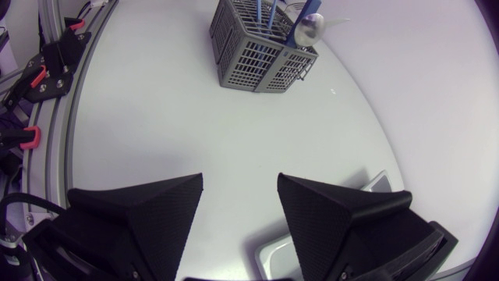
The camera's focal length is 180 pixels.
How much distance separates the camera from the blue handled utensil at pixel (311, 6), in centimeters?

approx. 17.8 centimetres

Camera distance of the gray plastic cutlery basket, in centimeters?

approx. 24.7 centimetres

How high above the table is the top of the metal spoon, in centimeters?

approx. 18.8 centimetres

